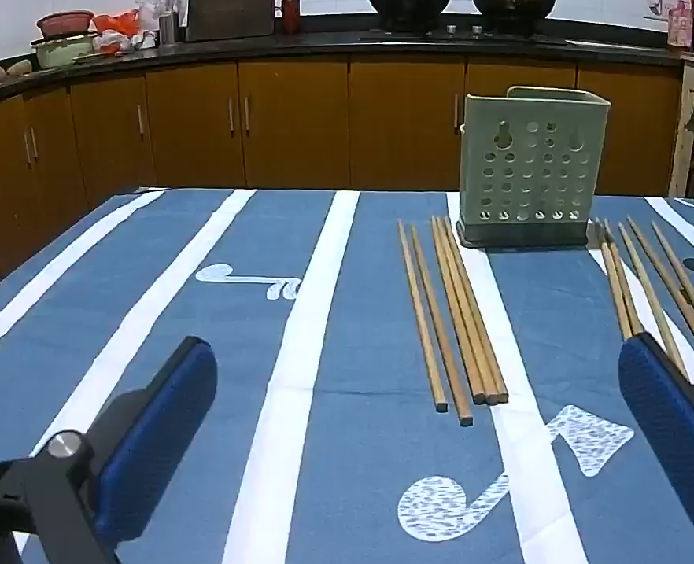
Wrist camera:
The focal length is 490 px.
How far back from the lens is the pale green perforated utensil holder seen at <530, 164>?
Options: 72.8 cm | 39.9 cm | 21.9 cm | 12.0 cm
39.9 cm
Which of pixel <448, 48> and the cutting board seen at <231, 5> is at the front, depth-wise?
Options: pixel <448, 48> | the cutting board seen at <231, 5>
pixel <448, 48>
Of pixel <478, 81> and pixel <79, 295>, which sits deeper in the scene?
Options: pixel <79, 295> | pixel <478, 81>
pixel <478, 81>
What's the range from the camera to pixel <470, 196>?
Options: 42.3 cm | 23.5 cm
42.3 cm
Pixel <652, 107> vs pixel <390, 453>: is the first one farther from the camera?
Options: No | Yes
Yes
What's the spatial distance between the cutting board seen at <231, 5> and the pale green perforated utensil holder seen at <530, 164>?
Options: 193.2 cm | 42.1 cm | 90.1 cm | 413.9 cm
193.2 cm
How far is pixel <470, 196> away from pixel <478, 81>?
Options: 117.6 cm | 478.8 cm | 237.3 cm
117.6 cm
